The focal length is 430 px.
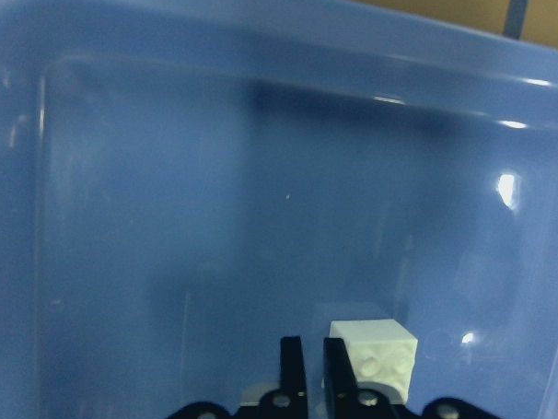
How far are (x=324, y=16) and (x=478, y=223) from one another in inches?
4.82

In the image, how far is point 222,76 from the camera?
0.149 m

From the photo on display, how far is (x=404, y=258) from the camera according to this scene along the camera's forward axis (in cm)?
19.0

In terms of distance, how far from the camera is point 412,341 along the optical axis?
0.172 metres

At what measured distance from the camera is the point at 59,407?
15.9 centimetres

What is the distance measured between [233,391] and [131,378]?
0.139ft

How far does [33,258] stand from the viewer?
0.474 ft

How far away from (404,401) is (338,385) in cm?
6.4

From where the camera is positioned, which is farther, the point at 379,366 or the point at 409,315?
the point at 409,315

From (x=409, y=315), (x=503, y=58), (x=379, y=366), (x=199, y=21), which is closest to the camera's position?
(x=199, y=21)

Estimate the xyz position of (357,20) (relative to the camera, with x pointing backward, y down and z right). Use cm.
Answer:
(-13.4, -6.0, 2.5)

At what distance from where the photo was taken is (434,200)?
187 mm

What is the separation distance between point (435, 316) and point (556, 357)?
92 mm

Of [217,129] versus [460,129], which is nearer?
[217,129]

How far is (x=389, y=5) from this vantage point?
6.40 inches

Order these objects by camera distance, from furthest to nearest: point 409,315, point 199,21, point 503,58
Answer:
point 409,315
point 503,58
point 199,21

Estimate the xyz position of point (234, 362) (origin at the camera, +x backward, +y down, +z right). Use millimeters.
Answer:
(-177, 63, -18)

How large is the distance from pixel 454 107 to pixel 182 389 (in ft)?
0.525

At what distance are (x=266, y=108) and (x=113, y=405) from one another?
128 millimetres

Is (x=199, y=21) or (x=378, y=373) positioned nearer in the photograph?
(x=199, y=21)

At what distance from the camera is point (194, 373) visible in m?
0.172

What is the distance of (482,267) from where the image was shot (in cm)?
20.4

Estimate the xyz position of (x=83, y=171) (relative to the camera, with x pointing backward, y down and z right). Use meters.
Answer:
(-0.143, -0.013, -0.066)
